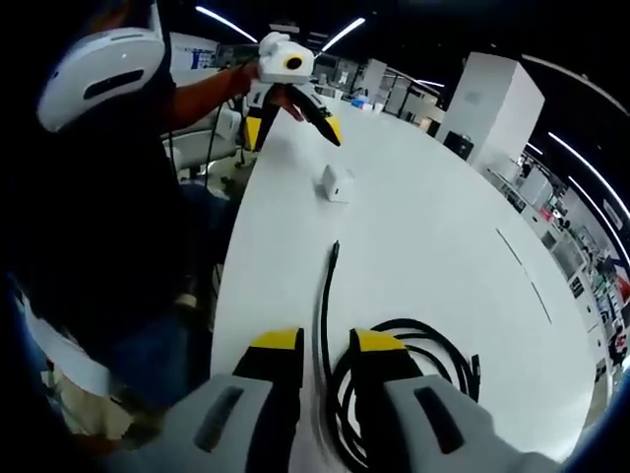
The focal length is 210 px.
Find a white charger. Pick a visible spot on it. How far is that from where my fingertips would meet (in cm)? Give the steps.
Where the fingertips would meet: at (343, 321), depth ≈ 12.8 cm
White charger: at (338, 179), depth ≈ 25.5 cm
Forward = object depth - fingertip depth = 25.5 - 12.8 = 12.7 cm
Right of the fingertips ≈ 0.3 cm
Down from the fingertips ≈ -12.8 cm
Distance = √(forward² + right² + down²) = √(12.7² + 0.3² + (-12.8)²) = 18.0 cm
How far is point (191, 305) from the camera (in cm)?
26.8
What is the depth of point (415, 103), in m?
5.106
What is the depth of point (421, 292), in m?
0.203
